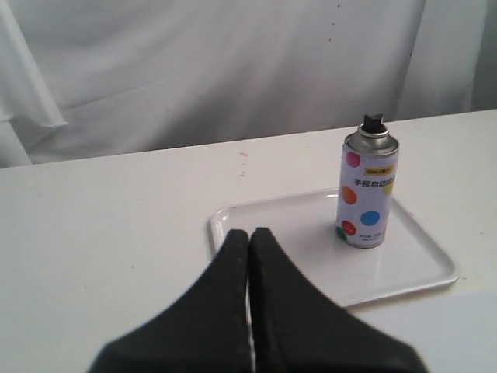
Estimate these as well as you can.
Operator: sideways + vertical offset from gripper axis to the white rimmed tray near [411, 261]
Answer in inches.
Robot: 7.6 inches to the right; 7.4 inches down
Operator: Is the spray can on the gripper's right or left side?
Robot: right
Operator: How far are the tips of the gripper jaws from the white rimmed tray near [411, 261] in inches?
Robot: approx. 15.5 inches
